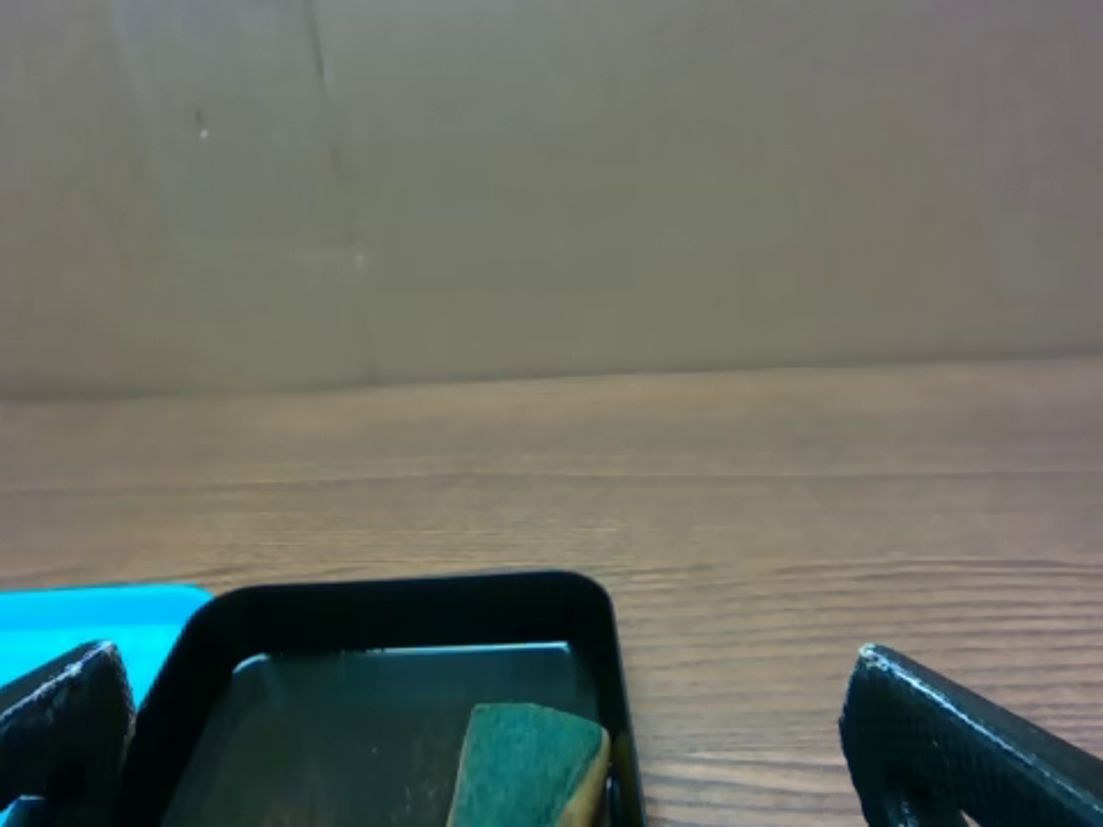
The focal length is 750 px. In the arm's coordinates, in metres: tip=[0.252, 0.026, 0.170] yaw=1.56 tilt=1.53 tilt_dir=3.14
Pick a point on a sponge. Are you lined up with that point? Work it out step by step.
Sponge: at (531, 761)
Going straight down, the gripper lands: below the picture
Error right in the picture ≈ 0.001 m
Error up in the picture ≈ 0.108 m
Picture right, in the arm's axes = (cos(yaw), sin(yaw)) = (cos(1.56), sin(1.56)) = (0.011, 1.000)
Picture up, in the arm's axes = (-sin(yaw), cos(yaw)) = (-1.000, 0.011)
Move = error right · picture right + error up · picture up = 0.001 · (0.011, 1.000) + 0.108 · (-1.000, 0.011) = (-0.108, 0.002) m
Target = tip + move = (0.252, 0.026) + (-0.108, 0.002) = (0.144, 0.028) m
Distance to move = √((-0.108)² + 0.002²) = 0.108 m
Lined up (within 0.02 m)? 0.108 ≥ 0.02, so no
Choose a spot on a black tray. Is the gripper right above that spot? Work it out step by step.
Black tray: at (302, 720)
Going straight down, the gripper lands: below the picture
Error right in the picture ≈ -0.098 m
Error up in the picture ≈ 0.157 m
Picture right, in the arm's axes = (cos(yaw), sin(yaw)) = (cos(1.56), sin(1.56)) = (0.011, 1.000)
Picture up, in the arm's axes = (-sin(yaw), cos(yaw)) = (-1.000, 0.011)
Move = error right · picture right + error up · picture up = -0.098 · (0.011, 1.000) + 0.157 · (-1.000, 0.011) = (-0.158, -0.096) m
Target = tip + move = (0.252, 0.026) + (-0.158, -0.096) = (0.094, -0.070) m
Distance to move = √((-0.158)² + (-0.096)²) = 0.185 m
Lined up (within 0.02 m)? 0.185 ≥ 0.02, so no
